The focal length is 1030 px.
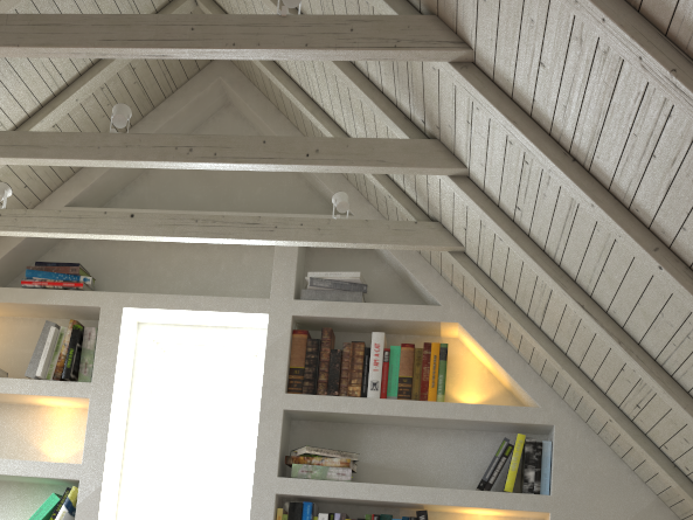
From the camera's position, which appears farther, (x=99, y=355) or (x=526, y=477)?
(x=99, y=355)

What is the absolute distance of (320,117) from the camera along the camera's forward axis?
151 inches

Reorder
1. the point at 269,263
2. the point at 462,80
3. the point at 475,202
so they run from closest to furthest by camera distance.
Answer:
the point at 462,80, the point at 475,202, the point at 269,263

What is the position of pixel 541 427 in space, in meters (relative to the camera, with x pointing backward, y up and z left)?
(-3.90, -0.63, -0.75)

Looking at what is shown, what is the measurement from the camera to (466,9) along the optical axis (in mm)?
2334

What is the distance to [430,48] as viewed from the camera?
2453 mm

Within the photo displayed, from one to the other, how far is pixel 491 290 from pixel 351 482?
1033mm

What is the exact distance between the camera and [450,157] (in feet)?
9.90

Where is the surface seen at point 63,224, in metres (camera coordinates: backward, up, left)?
(-3.74, 0.12, 1.01)

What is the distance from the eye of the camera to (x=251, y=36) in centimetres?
251

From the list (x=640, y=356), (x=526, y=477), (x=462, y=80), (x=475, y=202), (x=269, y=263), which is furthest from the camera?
(x=269, y=263)

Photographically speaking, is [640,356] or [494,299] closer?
[640,356]

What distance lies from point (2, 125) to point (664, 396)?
2.53 m

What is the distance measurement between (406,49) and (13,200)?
7.63 ft

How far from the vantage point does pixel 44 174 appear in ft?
14.0

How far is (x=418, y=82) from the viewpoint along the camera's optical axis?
9.39ft

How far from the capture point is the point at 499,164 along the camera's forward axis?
278cm

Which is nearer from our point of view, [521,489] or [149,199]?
[521,489]

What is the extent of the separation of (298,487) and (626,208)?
6.48 feet

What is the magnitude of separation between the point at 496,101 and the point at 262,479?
1.97 m

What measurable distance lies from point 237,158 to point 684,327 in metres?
1.34

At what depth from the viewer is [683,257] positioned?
89.2 inches

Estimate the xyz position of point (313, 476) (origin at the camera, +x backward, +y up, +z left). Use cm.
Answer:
(-388, -82, 12)
